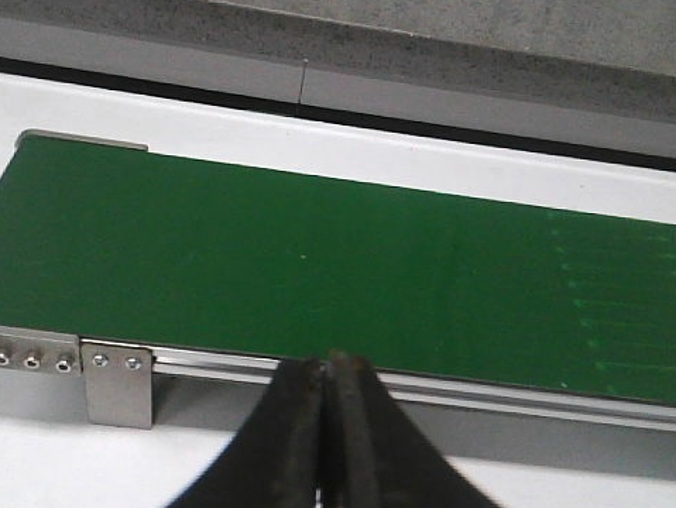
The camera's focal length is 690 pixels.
distance from the surface at x=397, y=182 to the surface at x=563, y=239 is roughly 6.5 in
The depth of the surface at x=110, y=340 is 13.0 in.
The range from the camera to the surface at x=4, y=353 is 12.8 in.
